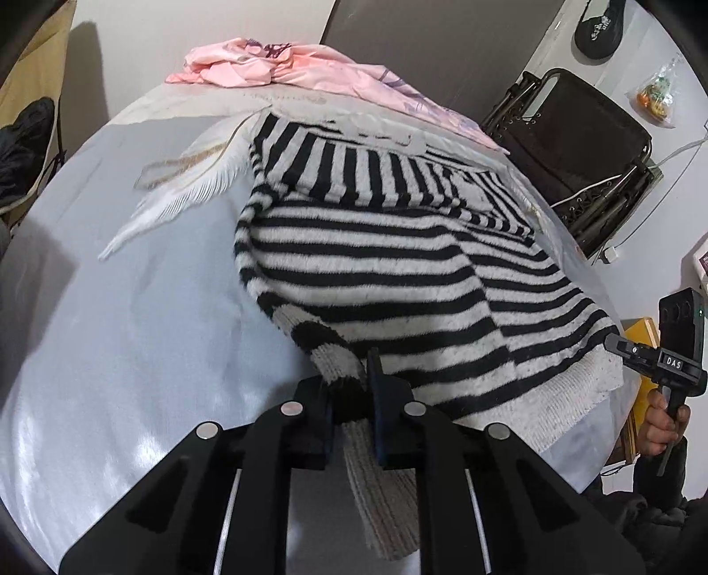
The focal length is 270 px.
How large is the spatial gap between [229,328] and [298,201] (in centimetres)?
13.3

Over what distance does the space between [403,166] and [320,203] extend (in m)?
0.140

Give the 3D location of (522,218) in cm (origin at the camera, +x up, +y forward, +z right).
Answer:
(11.4, 36.1, 27.0)

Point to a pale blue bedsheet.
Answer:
[111,332]

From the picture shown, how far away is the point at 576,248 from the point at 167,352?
73.2cm

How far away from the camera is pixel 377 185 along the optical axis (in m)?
0.271

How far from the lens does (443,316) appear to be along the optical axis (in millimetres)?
203

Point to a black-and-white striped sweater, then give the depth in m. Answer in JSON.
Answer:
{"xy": [376, 274], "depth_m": 0.213}

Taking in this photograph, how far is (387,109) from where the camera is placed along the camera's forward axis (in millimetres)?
558

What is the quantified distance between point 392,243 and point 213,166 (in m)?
0.212

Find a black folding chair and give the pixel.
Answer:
(584,146)

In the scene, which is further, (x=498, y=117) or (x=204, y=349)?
(x=498, y=117)

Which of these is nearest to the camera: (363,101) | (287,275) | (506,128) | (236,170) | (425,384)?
(425,384)

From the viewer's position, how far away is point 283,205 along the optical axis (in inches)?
8.95

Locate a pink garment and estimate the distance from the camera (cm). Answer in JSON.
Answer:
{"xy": [288, 75], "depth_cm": 49.4}

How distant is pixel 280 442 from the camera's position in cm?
6.3

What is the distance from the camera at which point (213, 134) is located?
11.62 inches

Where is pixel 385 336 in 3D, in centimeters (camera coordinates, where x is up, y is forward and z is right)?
(-3.1, 18.1, 2.3)

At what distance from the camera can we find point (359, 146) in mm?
356

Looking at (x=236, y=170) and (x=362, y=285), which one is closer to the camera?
(x=362, y=285)

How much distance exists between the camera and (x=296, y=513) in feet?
0.352
